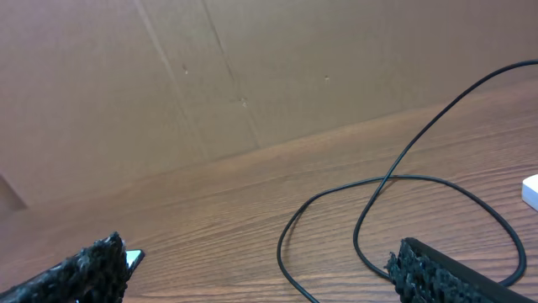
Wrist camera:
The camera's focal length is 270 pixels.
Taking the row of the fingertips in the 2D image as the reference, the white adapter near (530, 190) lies above it.
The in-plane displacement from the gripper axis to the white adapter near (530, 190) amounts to 27.0 cm right and 8.2 cm down.
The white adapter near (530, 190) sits 32.8 cm from the gripper's fingertips.
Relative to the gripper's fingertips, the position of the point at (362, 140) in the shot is higher.
